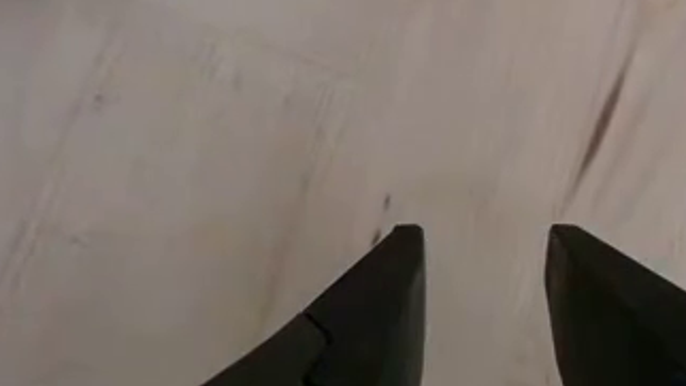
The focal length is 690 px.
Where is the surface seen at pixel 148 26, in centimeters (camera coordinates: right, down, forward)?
(-3.6, -3.1, 13.0)

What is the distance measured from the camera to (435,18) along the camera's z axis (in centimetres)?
13.7

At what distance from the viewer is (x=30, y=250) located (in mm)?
127

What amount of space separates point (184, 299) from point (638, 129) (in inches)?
3.83

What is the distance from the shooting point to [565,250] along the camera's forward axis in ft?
0.303

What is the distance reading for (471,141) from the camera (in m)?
0.137

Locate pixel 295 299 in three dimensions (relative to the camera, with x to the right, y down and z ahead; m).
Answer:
(-0.009, 0.020, 0.132)

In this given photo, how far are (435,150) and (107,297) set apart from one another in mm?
66

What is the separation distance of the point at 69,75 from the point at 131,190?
2.4 centimetres

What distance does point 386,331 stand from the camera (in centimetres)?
7.0

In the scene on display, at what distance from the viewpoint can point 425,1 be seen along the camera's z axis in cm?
13.7

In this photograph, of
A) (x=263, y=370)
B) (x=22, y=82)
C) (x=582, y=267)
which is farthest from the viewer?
(x=22, y=82)

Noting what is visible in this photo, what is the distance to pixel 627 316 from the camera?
72 millimetres

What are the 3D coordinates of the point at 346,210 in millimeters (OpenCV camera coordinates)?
(1, 3, 133)

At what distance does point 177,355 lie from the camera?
129 millimetres

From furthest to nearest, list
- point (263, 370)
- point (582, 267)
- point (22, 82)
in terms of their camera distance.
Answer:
point (22, 82) > point (582, 267) > point (263, 370)

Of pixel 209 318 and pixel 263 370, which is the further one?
pixel 209 318

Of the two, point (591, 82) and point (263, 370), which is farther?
point (591, 82)

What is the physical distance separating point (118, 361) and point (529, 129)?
0.089 meters

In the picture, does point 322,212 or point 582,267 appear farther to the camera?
point 322,212

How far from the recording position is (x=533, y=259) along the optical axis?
13.7 centimetres

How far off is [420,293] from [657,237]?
0.076 metres

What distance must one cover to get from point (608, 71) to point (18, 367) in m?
0.126
